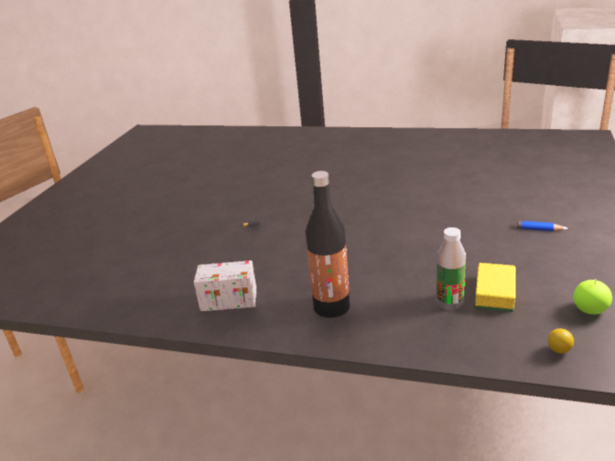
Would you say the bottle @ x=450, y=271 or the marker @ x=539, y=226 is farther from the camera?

marker

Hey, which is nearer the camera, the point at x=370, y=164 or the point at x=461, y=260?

point at x=461, y=260

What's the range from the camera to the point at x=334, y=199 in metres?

1.64

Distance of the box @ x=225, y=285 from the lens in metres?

1.22

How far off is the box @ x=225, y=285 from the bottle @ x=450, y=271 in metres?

0.45

